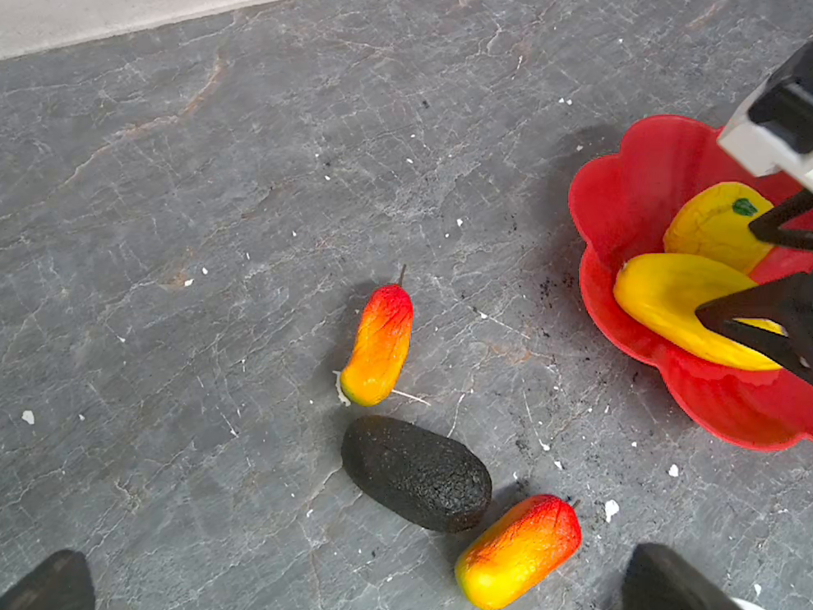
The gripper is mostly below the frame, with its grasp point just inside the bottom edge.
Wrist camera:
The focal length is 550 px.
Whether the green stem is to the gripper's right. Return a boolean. true
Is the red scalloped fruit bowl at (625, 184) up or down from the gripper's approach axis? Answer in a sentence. The gripper should go down.
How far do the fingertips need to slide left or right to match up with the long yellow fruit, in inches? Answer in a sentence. It comes to 8.2 inches right.
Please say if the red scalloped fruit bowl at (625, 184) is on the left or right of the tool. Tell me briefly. Looks like right.
